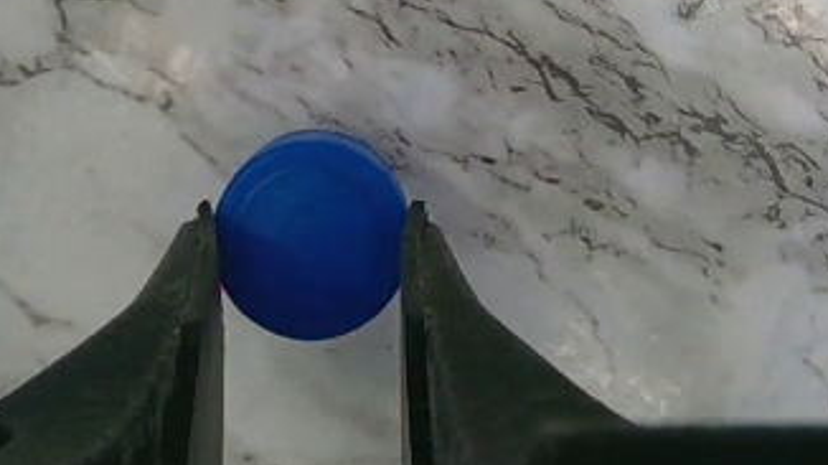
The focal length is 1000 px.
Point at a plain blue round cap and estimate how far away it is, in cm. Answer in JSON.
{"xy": [313, 212], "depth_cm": 14.1}
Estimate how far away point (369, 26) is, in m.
0.167
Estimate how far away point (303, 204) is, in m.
0.141
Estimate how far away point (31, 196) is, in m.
0.181
